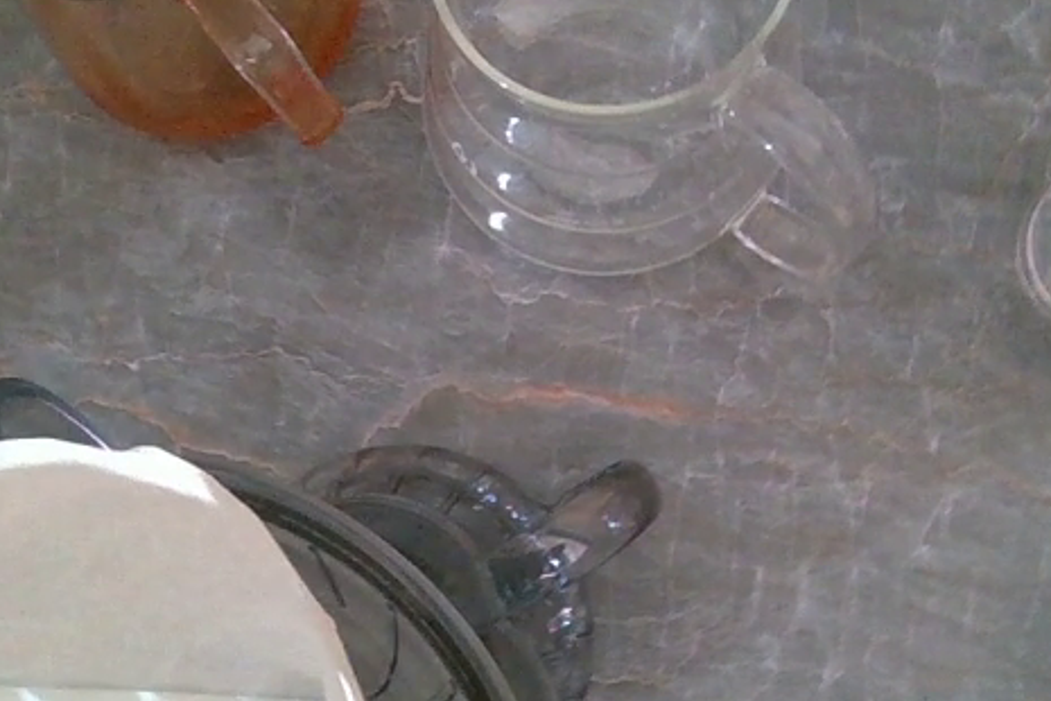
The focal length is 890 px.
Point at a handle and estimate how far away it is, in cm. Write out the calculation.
Position in the image: (808, 229)
Endpoints: (734, 235), (841, 128)
Apparent size = √((841 − 734)² + (235 − 128)²) = 151 px
Actual size ≈ 4.5 cm
Distance = focal length × actual size / apparent size = 890 × 4.5 / 151 = 26.5 cm
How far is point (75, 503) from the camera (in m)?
0.10
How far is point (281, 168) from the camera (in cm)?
28.4
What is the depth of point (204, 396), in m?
0.29
